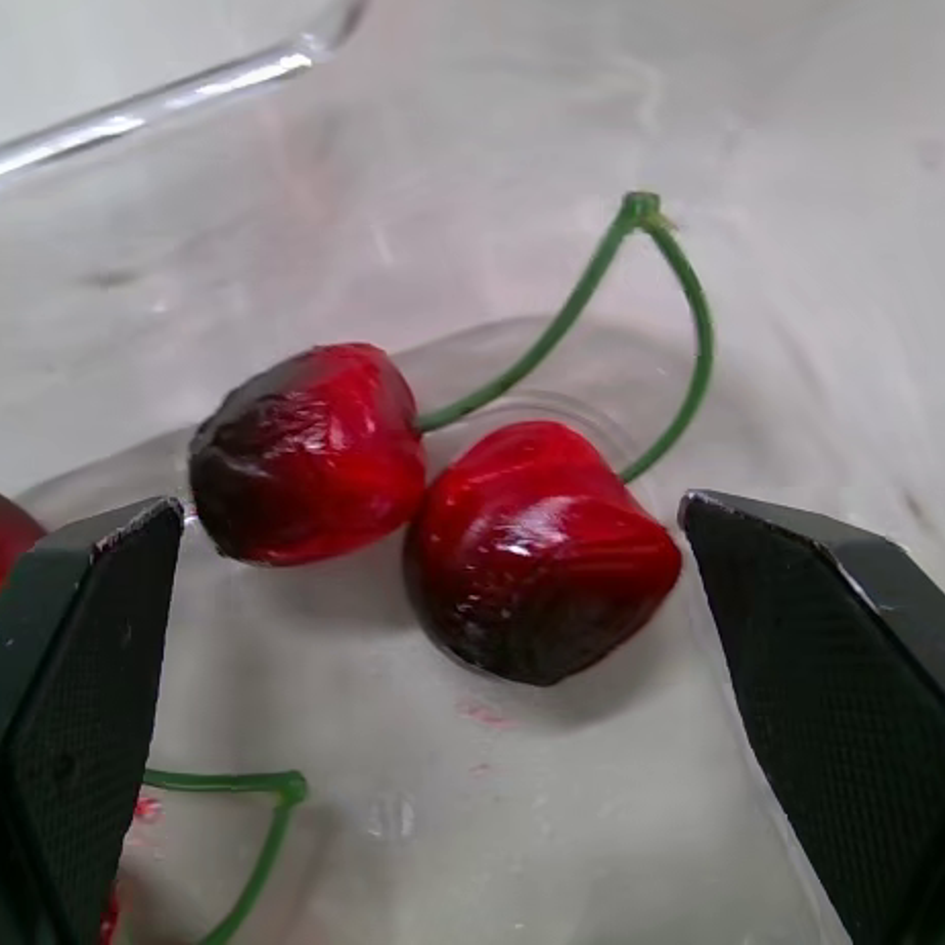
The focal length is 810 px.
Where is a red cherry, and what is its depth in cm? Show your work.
Position in the image: (536, 565)
Edges: (436, 642), (621, 481)
Span in the image = sqrt((621 - 436)**2 + (642 - 481)**2) = 245 px
Real span ~ 3.0 cm
Distance = focal length * real span / span in the image = 810 * 3.0 / 245 = 9.9 cm
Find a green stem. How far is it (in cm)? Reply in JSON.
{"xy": [287, 786], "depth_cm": 10.2}
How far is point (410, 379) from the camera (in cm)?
11.3
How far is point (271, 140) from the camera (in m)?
0.122
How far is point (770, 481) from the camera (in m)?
0.107
